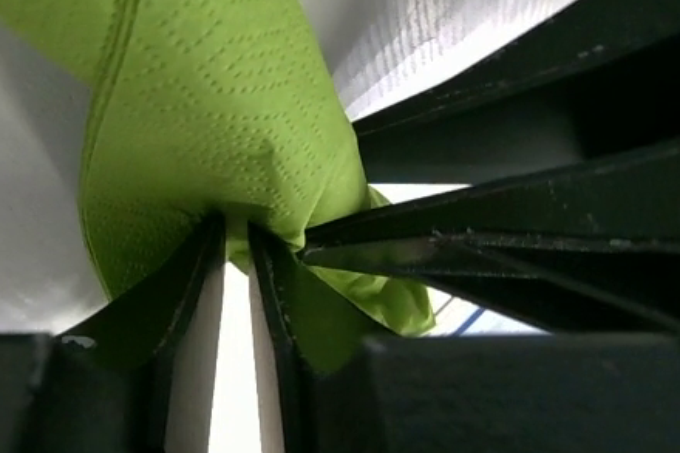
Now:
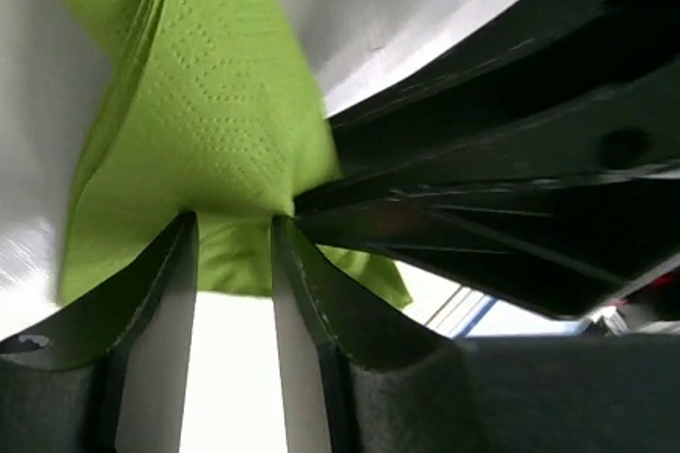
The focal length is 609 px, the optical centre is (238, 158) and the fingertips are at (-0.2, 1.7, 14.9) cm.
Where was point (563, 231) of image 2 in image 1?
[634, 280]
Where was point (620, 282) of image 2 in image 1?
out of view
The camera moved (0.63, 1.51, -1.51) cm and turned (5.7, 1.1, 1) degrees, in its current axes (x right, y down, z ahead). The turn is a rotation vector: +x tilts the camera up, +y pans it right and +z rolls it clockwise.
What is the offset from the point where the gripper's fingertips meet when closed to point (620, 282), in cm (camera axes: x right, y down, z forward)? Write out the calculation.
Same point in image 1: out of view, so can't triangulate
Estimated depth ~ 13.8 cm
Right of the camera = (x - centre x) * depth / focal length = (620 - 238) * 13.8 / 609 = 8.7 cm
Down from the camera = (y - centre y) * depth / focal length = (282 - 158) * 13.8 / 609 = 2.8 cm
From the fingertips = (right, down, depth) - fingertips = (8.7, 2.8, 13.8) - (-0.2, 1.7, 14.9) = (8.9, 1.1, -1.1) cm
Would closing now pinch that exact spot? no
